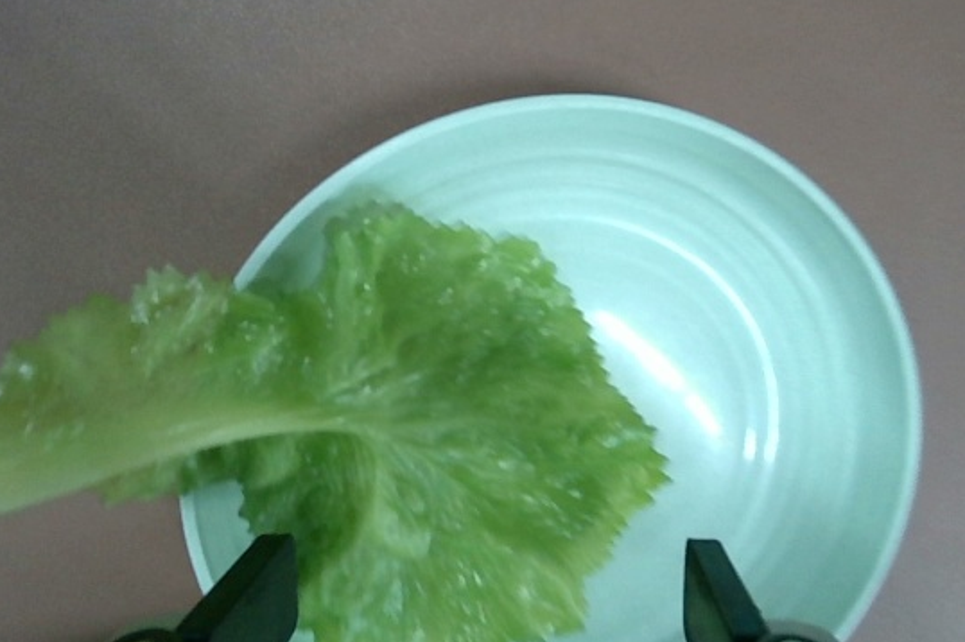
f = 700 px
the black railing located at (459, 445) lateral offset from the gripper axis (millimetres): Black railing not visible.
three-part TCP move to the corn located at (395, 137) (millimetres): Corn not visible.
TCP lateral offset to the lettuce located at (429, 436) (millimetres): left: 17
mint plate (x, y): (779, 329)
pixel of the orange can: No orange can in this image.
